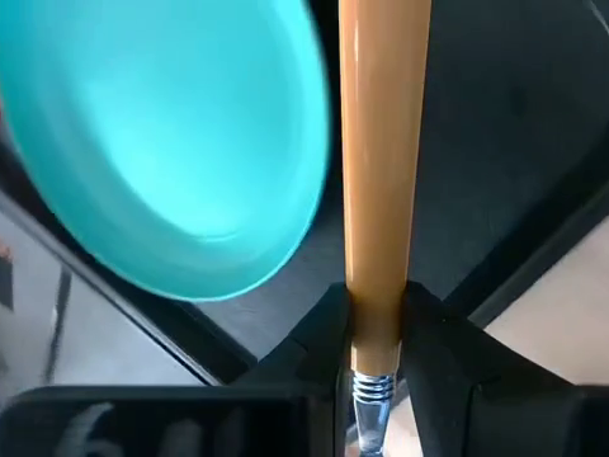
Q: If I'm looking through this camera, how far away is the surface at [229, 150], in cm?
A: 26.3 cm
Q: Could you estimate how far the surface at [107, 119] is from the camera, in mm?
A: 307 mm
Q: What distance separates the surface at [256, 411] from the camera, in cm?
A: 3.6 cm
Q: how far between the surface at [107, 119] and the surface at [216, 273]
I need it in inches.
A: 5.4 in
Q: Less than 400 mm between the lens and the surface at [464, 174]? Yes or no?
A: yes
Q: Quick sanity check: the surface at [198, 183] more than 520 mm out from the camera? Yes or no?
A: no
